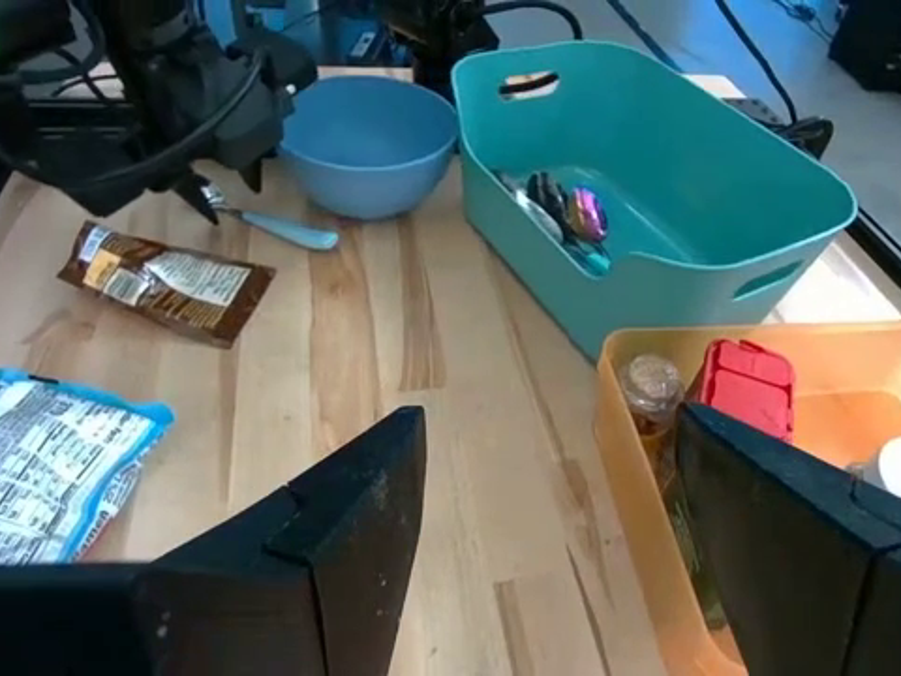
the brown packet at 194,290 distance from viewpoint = 41.6 cm
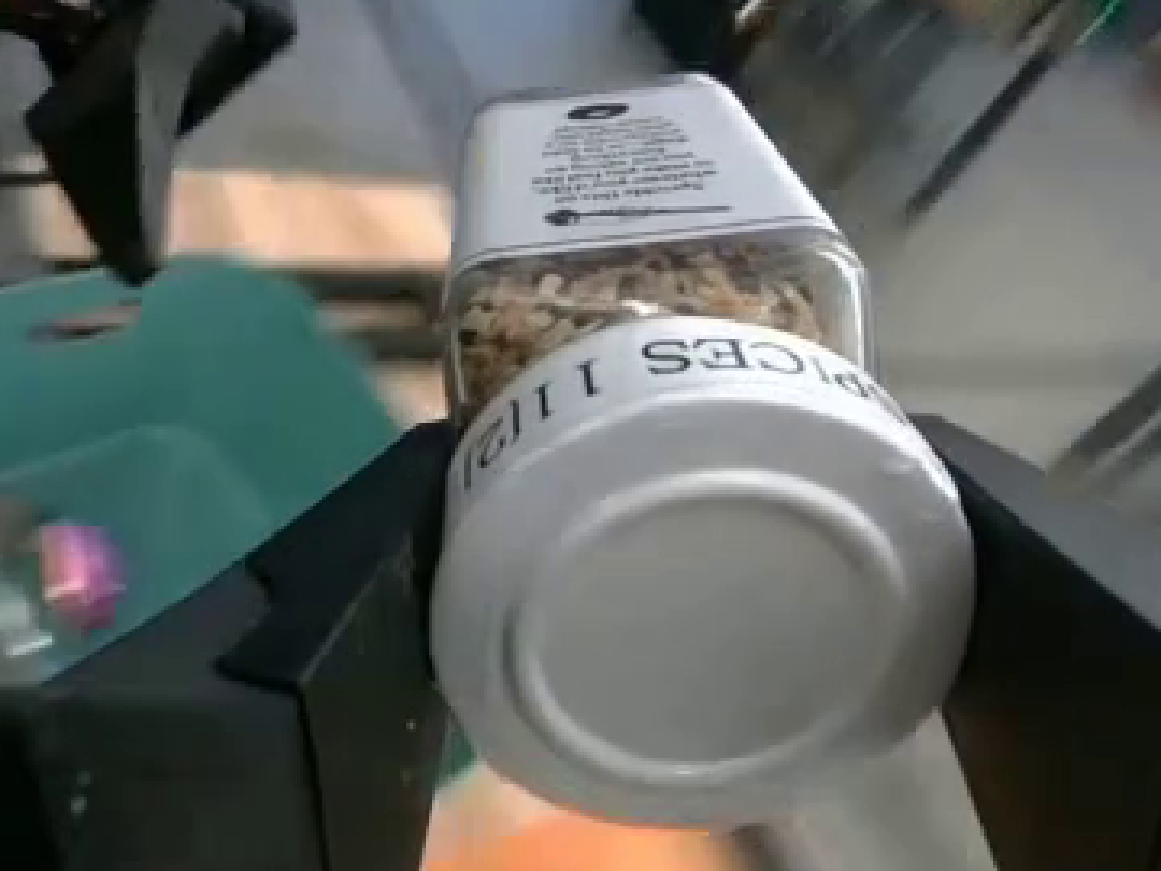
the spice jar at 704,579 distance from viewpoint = 8.4 cm
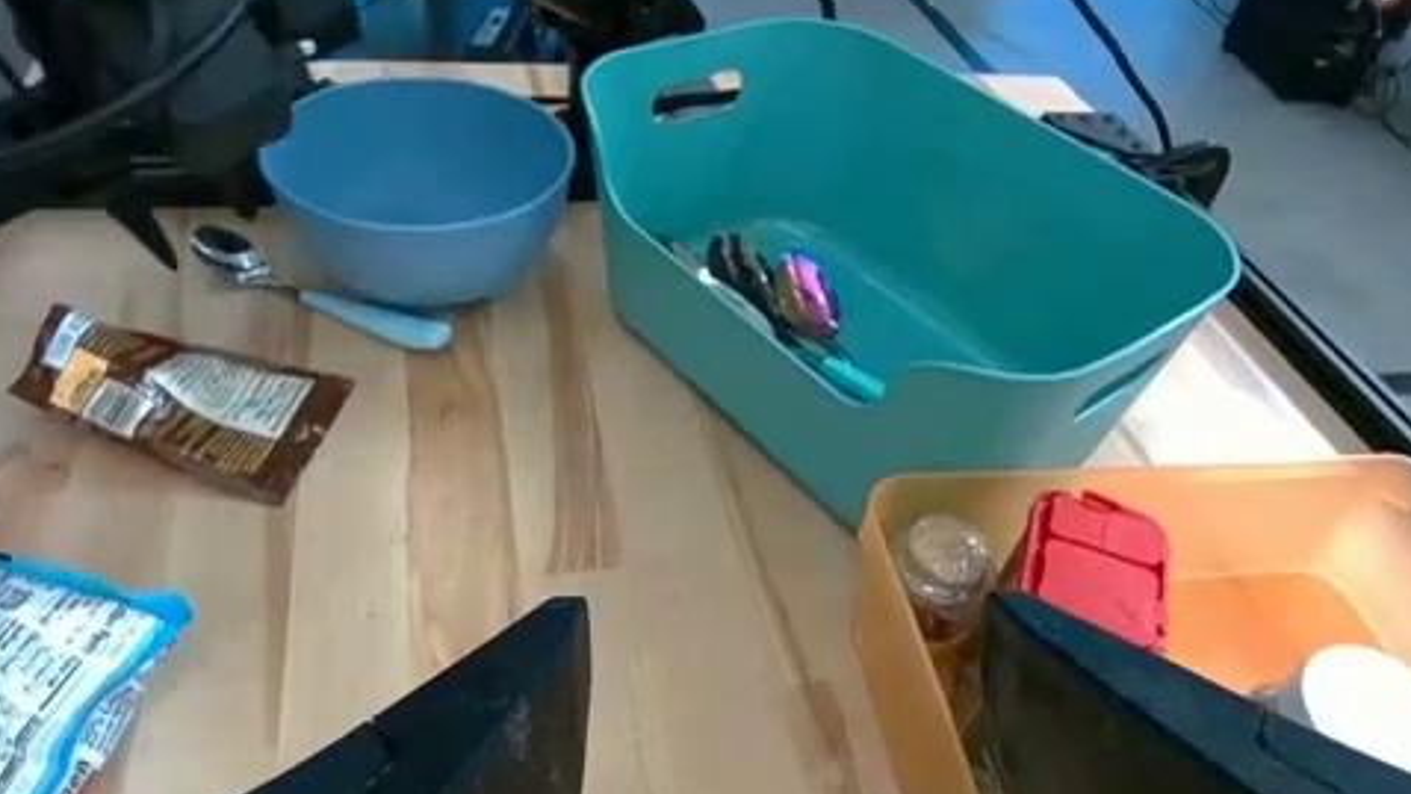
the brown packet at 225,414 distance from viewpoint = 41.6 cm
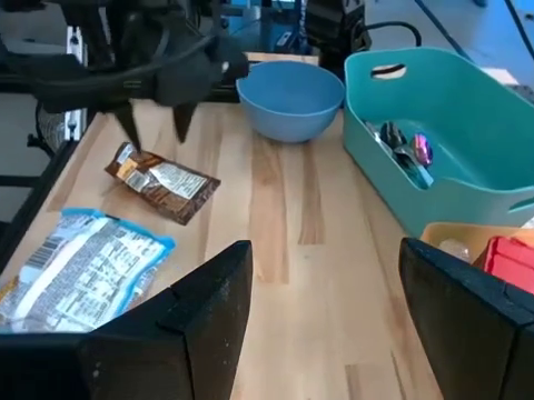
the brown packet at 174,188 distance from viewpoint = 43.2 cm
